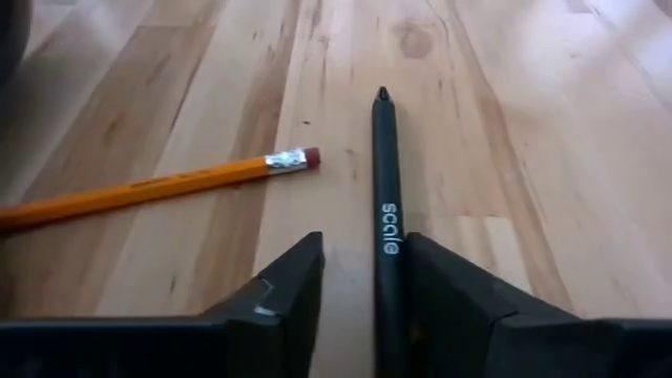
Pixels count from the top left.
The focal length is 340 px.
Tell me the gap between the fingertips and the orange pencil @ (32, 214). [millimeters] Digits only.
116
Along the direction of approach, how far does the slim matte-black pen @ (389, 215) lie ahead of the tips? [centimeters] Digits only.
0.7
